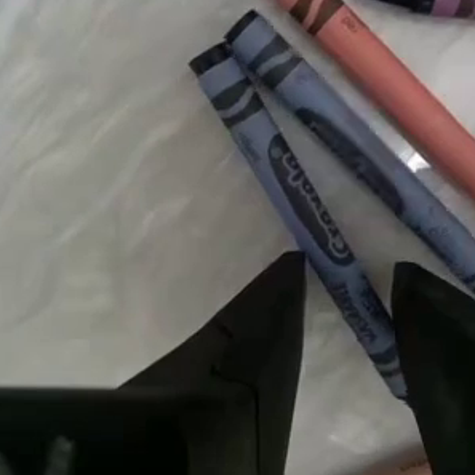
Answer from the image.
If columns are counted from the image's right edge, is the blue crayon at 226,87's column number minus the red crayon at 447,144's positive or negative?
Positive.
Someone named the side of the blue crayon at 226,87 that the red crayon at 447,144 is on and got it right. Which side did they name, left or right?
Right.
